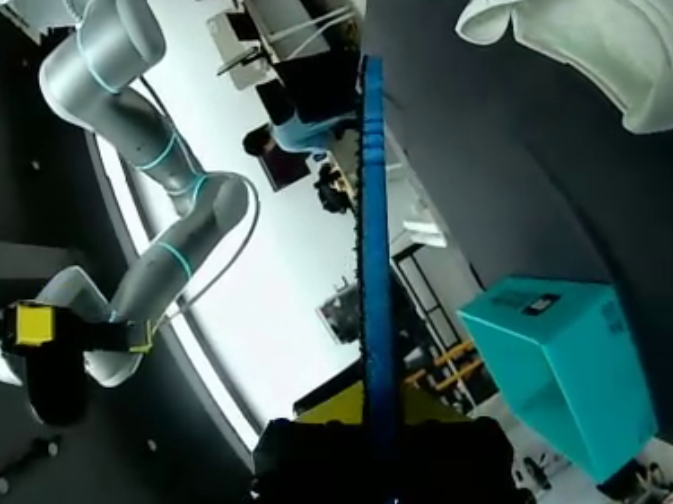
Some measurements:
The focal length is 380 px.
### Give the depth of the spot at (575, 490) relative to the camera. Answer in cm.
220.4

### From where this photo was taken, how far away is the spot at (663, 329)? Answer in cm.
33.4

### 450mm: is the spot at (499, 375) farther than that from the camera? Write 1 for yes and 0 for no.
1

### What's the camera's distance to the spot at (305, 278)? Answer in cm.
328.6

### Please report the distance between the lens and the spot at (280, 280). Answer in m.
3.291

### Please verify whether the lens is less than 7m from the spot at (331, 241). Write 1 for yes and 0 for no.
1

